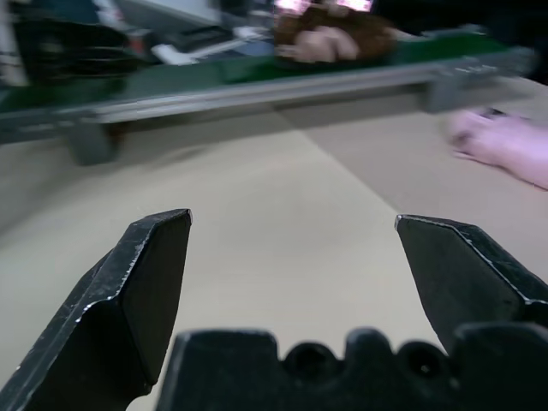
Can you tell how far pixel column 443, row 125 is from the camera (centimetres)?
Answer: about 43.2 cm
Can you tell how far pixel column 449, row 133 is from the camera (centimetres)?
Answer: about 41.8 cm
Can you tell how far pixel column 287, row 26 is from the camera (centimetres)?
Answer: about 39.2 cm
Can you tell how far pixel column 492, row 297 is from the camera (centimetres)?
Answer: about 6.5 cm
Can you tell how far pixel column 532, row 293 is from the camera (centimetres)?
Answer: about 6.0 cm
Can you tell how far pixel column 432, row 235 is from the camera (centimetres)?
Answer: about 8.6 cm
